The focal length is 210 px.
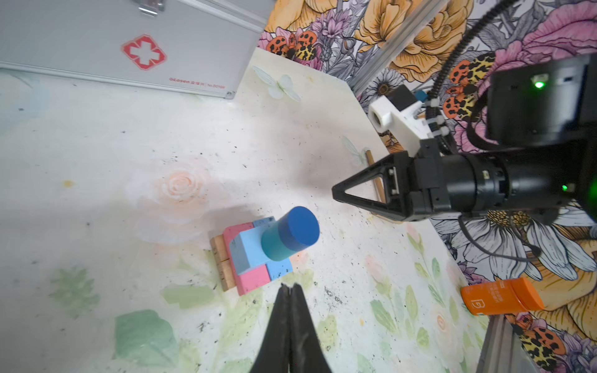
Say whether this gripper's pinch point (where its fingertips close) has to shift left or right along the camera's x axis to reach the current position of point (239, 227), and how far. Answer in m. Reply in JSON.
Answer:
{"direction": "left", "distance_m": 0.051}

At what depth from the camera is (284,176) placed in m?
0.328

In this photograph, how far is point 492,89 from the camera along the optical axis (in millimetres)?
187

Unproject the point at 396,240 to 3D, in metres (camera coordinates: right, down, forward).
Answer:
(0.210, 0.113, 0.416)

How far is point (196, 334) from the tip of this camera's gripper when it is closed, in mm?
136

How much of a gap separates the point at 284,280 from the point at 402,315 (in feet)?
0.712

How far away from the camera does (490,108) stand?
0.193m

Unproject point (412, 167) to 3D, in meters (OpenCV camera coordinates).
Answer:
(0.119, -0.011, 0.205)

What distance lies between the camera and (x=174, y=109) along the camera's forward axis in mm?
275

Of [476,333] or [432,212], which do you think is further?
[476,333]

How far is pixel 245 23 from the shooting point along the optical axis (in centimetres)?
25.0

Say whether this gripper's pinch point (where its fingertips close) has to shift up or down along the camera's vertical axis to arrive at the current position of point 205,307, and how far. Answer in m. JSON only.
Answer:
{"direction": "down", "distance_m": 0.058}

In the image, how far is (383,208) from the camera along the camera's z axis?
0.222 m

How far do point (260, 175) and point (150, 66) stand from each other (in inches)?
6.98

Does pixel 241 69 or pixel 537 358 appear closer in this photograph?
pixel 241 69

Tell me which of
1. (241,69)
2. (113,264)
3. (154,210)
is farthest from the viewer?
(241,69)

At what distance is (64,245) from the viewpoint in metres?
0.160

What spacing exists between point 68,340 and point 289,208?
227 mm

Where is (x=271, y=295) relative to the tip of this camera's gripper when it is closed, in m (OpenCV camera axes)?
(-0.020, 0.068, 0.134)

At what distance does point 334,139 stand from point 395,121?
228mm

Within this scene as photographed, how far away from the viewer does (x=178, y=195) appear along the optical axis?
225mm

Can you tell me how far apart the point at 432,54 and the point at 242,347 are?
76.8cm

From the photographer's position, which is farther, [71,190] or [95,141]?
[95,141]

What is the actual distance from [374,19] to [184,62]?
21.37 inches

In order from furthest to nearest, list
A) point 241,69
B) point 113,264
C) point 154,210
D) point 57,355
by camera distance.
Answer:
point 241,69 → point 154,210 → point 113,264 → point 57,355

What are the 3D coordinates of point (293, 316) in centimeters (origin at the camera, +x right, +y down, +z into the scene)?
(0.1, 4.5, 7.3)

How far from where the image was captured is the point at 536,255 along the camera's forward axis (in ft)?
1.578
